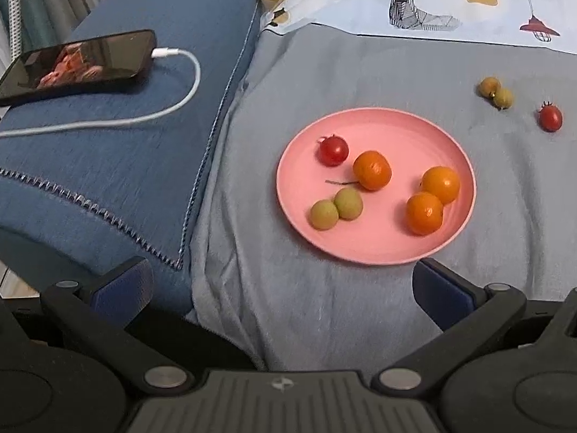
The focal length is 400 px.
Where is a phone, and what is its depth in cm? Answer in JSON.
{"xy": [109, 63], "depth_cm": 32.0}
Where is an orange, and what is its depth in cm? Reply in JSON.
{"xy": [440, 181], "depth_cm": 36.5}
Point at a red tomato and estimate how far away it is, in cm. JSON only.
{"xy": [333, 150], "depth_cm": 42.1}
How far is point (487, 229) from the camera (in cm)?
35.7
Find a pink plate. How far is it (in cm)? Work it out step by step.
Position in the image: (413, 145)
Edges: (276, 173), (474, 199)
Apparent size = sqrt((474 - 276)**2 + (199 - 173)**2) = 200 px
Real size ~ 20.0 cm
Distance = focal length * real size / apparent size = 400 * 20.0 / 200 = 40.0 cm
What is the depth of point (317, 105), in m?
0.493
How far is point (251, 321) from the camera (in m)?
0.320
